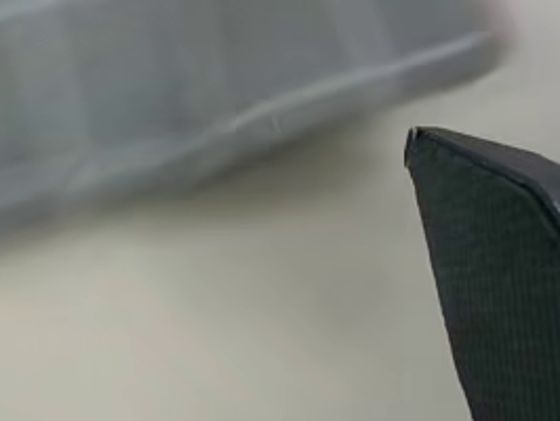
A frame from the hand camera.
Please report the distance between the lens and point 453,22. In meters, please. Approximately 0.178 meters.
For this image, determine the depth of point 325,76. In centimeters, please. Somewhere near 16.8 centimeters.
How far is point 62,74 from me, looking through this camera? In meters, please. Maybe 0.173 meters.
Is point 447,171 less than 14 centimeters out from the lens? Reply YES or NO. YES.
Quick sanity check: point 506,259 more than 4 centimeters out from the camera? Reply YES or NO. YES.
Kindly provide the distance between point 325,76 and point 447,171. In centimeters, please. Approximately 7.4 centimeters.
